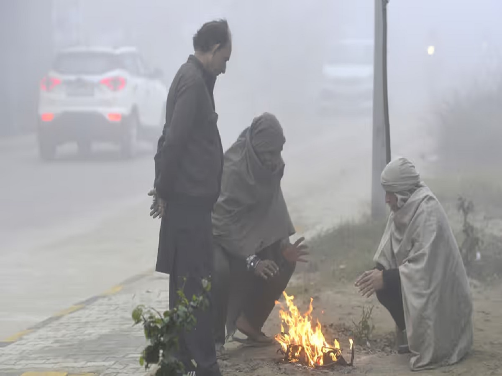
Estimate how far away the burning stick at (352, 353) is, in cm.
1037.9
